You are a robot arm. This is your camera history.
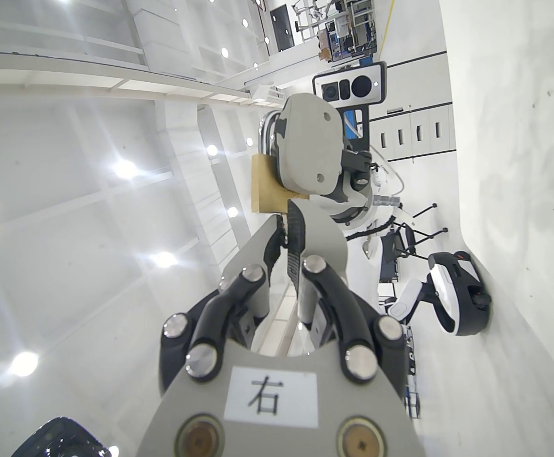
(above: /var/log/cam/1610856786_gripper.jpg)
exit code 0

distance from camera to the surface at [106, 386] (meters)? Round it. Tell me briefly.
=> About 3.0 metres.
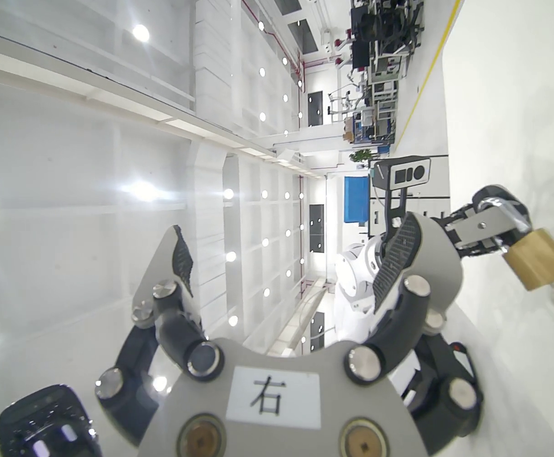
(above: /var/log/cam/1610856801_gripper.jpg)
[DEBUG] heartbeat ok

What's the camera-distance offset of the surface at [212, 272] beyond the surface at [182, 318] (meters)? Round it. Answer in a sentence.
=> The surface at [212, 272] is 4.2 metres farther back.
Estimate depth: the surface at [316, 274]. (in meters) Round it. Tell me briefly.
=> 6.7 metres, roughly.
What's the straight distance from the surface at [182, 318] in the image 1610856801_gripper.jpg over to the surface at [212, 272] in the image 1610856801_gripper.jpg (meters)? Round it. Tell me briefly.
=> Looks like 4.5 metres.
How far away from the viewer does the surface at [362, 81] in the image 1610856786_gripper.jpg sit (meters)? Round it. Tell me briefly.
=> Maybe 0.2 metres.
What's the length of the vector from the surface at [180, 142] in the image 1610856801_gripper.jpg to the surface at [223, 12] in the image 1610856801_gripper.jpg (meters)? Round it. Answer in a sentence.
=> I get 2.8 metres.
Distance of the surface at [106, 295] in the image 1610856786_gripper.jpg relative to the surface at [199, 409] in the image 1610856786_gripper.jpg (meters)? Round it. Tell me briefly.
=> Around 3.9 metres, point to point.
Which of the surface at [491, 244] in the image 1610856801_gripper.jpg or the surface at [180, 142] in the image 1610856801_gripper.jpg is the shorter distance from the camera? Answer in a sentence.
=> I'd say the surface at [491, 244] in the image 1610856801_gripper.jpg.
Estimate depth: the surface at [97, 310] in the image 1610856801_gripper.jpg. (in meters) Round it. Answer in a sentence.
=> It's 3.0 metres away.
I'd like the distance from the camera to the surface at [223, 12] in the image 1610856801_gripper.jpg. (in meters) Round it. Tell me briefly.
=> About 3.8 metres from the camera.
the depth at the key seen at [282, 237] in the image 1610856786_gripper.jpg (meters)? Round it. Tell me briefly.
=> Roughly 0.1 metres from the viewpoint.
